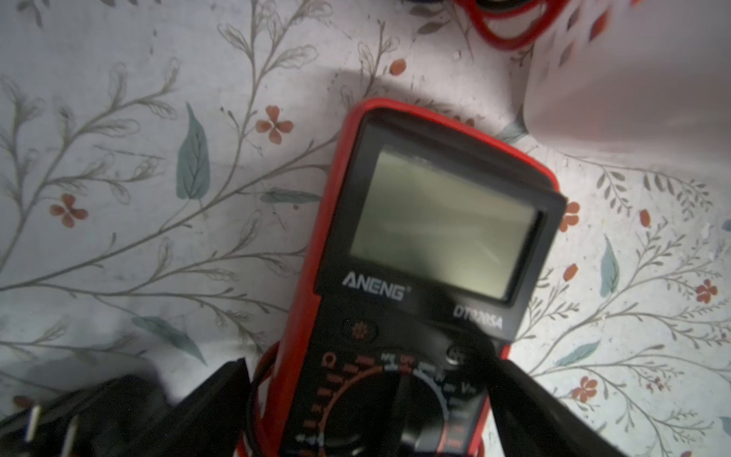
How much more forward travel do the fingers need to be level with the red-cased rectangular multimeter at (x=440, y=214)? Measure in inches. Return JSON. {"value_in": 0.7}
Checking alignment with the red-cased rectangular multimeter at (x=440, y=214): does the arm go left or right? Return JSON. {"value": "right"}
